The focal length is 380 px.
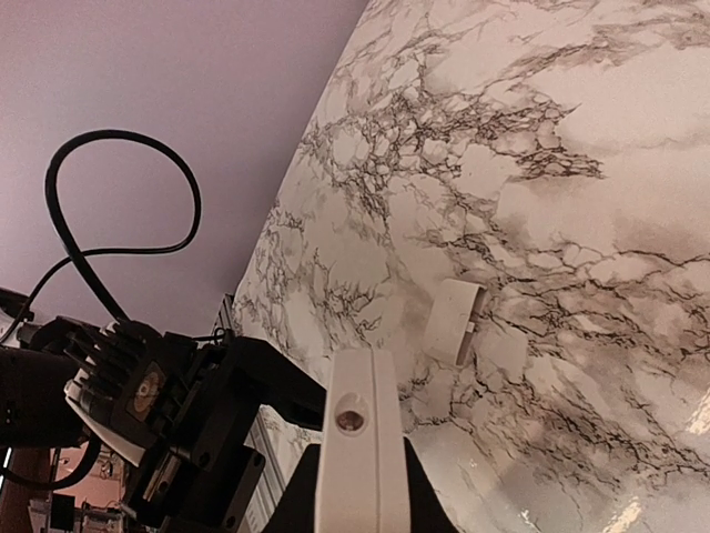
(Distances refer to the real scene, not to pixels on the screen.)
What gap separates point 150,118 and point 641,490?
76.4 centimetres

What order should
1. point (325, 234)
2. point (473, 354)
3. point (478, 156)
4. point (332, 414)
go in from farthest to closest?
point (325, 234) → point (478, 156) → point (473, 354) → point (332, 414)

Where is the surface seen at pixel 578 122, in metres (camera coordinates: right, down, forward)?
(0.147, -0.089, 0.200)

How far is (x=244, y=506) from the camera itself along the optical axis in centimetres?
17.9

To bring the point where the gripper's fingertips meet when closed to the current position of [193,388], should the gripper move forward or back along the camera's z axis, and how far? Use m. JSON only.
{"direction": "forward", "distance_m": 0.075}

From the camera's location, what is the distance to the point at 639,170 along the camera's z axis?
0.160 meters

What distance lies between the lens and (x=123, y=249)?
0.639 meters

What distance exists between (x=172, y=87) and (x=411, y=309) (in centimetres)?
57.8

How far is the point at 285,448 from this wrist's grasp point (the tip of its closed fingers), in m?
0.342

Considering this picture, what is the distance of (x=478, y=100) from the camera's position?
287mm

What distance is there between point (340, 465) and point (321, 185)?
0.471 meters

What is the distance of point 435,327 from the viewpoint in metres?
0.251

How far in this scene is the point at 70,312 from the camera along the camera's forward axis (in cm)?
63.9

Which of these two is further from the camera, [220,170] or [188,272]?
[188,272]

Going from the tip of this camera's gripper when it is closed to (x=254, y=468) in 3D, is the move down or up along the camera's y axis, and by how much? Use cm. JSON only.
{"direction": "down", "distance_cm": 6.3}

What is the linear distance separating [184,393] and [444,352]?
0.523 feet

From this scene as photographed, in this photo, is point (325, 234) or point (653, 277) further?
point (325, 234)

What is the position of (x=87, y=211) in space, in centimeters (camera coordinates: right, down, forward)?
(-48.0, -9.7, 59.2)

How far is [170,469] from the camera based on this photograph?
0.147 metres

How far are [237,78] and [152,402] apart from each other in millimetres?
648

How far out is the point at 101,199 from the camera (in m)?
0.597

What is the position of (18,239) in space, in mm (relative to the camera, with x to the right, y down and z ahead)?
(-632, -47, 546)

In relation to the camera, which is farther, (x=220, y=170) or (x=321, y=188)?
(x=220, y=170)

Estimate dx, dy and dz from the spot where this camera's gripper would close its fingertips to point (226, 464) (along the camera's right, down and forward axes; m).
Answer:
(-0.065, 0.054, 0.081)

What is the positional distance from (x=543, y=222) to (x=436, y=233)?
0.095m

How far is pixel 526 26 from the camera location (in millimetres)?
255

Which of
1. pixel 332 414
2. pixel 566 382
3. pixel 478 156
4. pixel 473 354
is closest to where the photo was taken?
pixel 332 414
